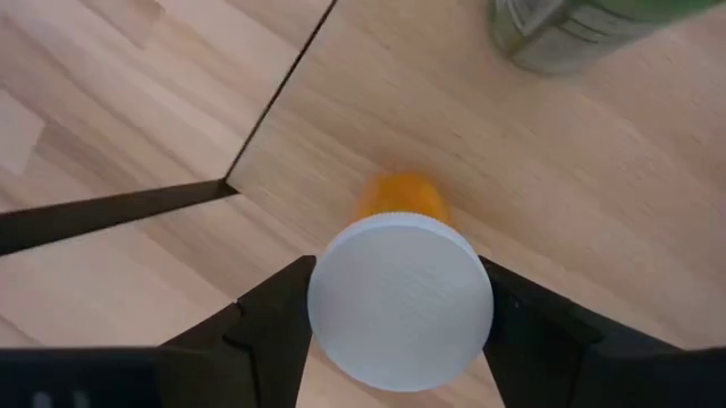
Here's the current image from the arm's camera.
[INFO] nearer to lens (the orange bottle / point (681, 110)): the orange bottle
